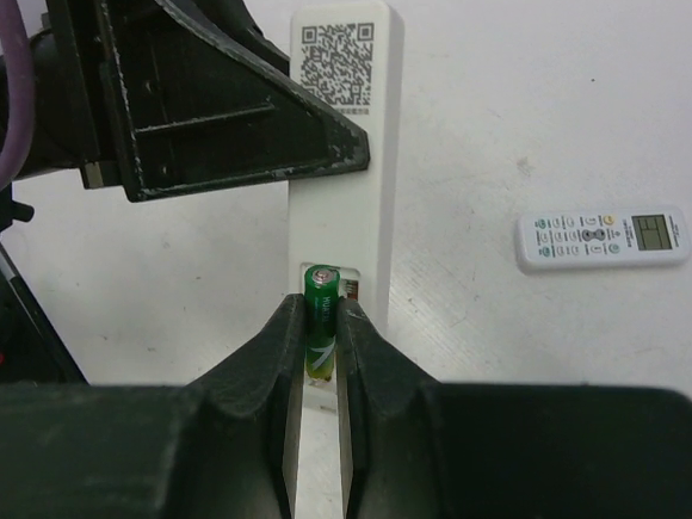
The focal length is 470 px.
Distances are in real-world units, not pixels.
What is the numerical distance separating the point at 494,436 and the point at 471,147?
453mm

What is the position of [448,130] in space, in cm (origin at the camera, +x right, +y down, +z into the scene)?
(10.0, -12.7, 46.4)

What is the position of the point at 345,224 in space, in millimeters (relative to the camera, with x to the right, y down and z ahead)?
(0, -12, 159)

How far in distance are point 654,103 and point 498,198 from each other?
0.17 meters

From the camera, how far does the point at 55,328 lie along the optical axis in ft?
1.51

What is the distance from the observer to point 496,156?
448mm

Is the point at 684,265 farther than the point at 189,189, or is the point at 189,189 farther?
the point at 684,265

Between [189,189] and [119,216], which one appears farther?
[119,216]

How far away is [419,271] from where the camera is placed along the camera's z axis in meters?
0.42

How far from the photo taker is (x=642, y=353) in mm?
380

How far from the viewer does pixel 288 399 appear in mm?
86

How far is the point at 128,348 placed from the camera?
441mm

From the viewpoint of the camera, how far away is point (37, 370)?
0.44m

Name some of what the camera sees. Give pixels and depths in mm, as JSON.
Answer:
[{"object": "slim white bar-shaped remote", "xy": [350, 204], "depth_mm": 157}, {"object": "QR-code label", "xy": [334, 62], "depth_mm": 150}]

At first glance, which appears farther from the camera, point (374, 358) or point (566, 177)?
point (566, 177)

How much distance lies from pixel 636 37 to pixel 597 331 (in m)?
0.30

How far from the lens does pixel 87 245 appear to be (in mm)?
483

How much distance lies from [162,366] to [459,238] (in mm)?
298
